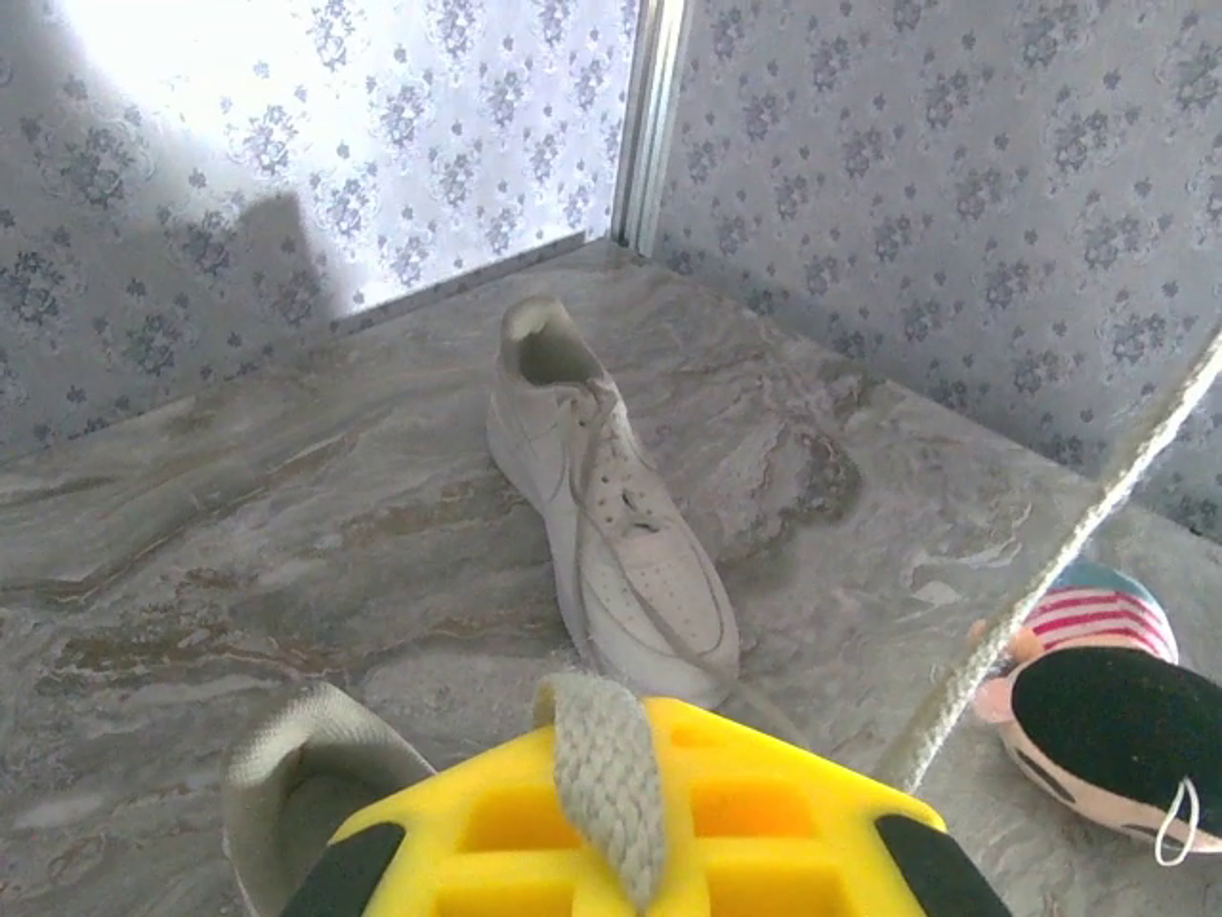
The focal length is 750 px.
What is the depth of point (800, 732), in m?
0.414
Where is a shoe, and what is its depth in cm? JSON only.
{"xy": [646, 612], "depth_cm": 38.6}
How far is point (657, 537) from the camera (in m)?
0.419
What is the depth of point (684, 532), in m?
0.452
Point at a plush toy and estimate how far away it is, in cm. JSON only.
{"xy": [1093, 702], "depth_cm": 36.6}
